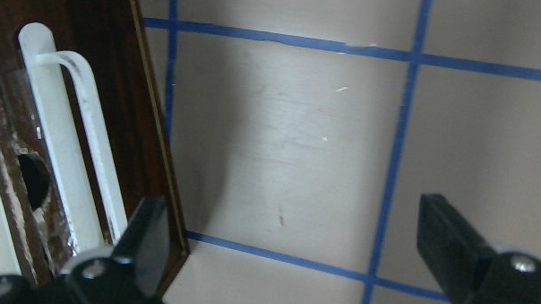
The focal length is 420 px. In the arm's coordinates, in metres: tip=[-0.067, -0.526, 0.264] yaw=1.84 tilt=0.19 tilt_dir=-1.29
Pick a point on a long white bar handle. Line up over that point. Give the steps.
Long white bar handle: pixel (42, 60)
Going straight down, the gripper lands at: (329, 88)
Gap right in the image ≈ -0.181 m
Gap up in the image ≈ 0.044 m
Image right, in the arm's axes = (cos(yaw), sin(yaw)) = (cos(1.84), sin(1.84)) = (-0.266, 0.964)
Image up, in the arm's axes = (-sin(yaw), cos(yaw)) = (-0.964, -0.266)
Move = gap right × image right + gap up × image up = -0.181 × (-0.266, 0.964) + 0.044 × (-0.964, -0.266) = (0.006, -0.186) m
New position = tip + move = (-0.067, -0.526) + (0.006, -0.186) = (-0.061, -0.712) m
Length of the move = √(0.006² + (-0.186)²) = 0.186 m
Lined up already (within 0.02 m)? 0.186 ≥ 0.02, so no
